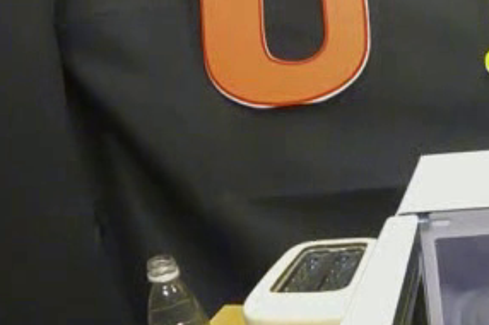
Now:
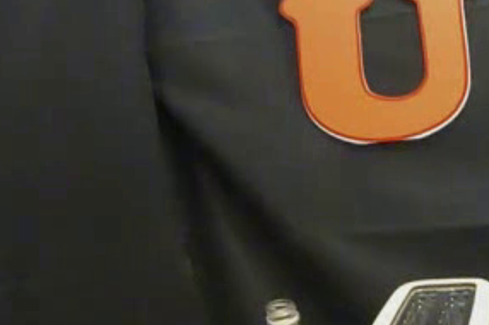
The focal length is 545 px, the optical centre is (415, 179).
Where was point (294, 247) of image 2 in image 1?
[198, 212]
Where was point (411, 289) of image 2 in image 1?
[303, 250]
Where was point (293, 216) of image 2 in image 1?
[196, 183]
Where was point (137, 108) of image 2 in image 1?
[47, 79]
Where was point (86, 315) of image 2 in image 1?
out of view
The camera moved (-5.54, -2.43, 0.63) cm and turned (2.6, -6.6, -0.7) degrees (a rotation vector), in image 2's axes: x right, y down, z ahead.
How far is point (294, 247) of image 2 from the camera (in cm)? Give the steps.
Match in image 1: (198, 212)
Lens distortion: too large to triangulate
Estimated depth ≈ 81.5 cm
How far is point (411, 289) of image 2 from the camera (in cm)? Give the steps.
Match in image 1: (303, 250)
Lens distortion: too large to triangulate
Estimated depth ≈ 58.7 cm
